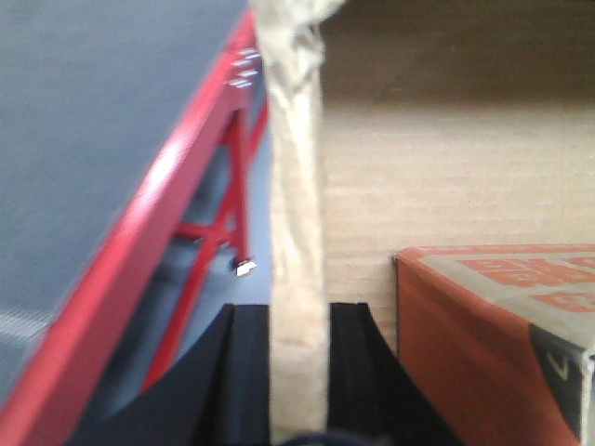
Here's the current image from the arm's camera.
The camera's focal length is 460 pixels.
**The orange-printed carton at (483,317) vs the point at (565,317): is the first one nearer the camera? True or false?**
False

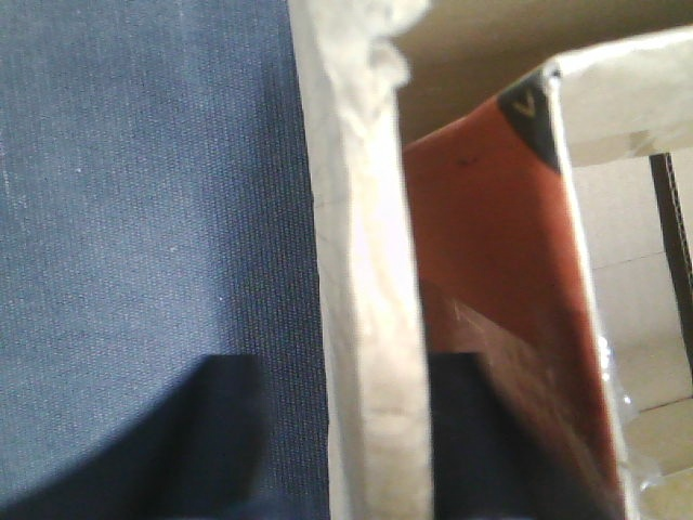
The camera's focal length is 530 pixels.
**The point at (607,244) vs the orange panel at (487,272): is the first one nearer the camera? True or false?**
False

